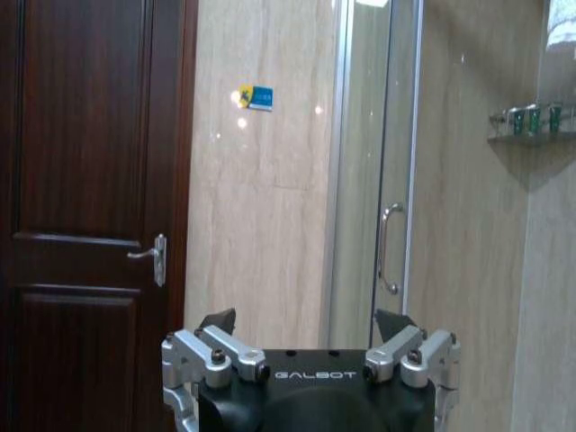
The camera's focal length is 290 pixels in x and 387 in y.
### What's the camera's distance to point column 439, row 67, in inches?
44.9 inches.

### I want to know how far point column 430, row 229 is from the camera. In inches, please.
45.5 inches.

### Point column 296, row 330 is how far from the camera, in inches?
42.5 inches.

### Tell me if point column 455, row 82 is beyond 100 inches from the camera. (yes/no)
No.

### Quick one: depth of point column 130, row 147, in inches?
42.2 inches.

